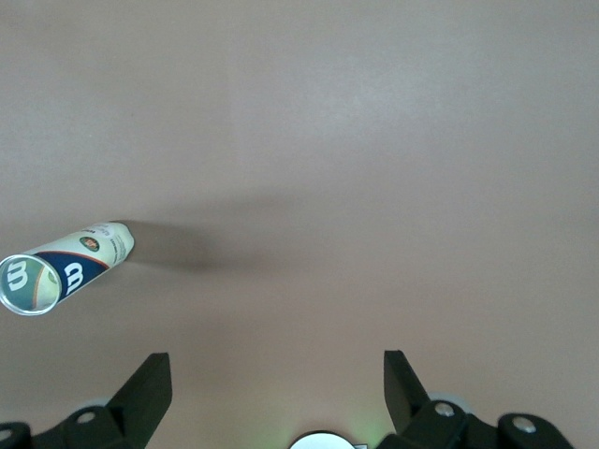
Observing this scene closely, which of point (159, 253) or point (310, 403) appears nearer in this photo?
point (159, 253)

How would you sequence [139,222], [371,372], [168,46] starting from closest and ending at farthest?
[168,46] → [139,222] → [371,372]

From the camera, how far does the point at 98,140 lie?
23.01 inches

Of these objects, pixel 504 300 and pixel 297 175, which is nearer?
pixel 297 175

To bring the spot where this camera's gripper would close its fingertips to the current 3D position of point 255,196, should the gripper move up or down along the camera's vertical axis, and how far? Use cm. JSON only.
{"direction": "up", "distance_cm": 10.8}

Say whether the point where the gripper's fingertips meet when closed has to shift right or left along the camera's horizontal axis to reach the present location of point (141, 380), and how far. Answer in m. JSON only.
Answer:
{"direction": "left", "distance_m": 0.045}

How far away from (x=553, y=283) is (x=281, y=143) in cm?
53.9

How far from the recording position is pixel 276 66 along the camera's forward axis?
0.561 m

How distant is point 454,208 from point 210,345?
49.8 cm

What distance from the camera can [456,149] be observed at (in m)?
0.589

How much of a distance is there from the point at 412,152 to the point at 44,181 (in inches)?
24.07

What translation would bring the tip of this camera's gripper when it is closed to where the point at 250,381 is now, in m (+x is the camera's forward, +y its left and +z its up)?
(0.519, 0.086, -0.234)

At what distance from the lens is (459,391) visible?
68.8 cm

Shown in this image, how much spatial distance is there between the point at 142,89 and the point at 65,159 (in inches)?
6.93

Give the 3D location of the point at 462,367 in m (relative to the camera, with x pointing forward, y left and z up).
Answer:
(0.676, -0.303, -0.266)

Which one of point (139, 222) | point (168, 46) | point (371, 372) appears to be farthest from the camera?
point (371, 372)

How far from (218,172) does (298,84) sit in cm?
19.0

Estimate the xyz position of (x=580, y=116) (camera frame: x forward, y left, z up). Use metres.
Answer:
(0.576, -0.448, 0.176)

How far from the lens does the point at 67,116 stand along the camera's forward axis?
57.6cm

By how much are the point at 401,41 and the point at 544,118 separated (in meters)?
0.261

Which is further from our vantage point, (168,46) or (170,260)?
(170,260)

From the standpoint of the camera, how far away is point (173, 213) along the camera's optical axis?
0.611 m

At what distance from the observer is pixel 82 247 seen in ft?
1.589

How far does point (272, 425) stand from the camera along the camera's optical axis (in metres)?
0.705

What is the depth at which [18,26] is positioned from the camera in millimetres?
549

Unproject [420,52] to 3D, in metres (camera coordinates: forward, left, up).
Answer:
(0.556, -0.184, 0.268)

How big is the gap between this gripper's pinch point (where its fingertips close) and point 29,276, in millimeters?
455
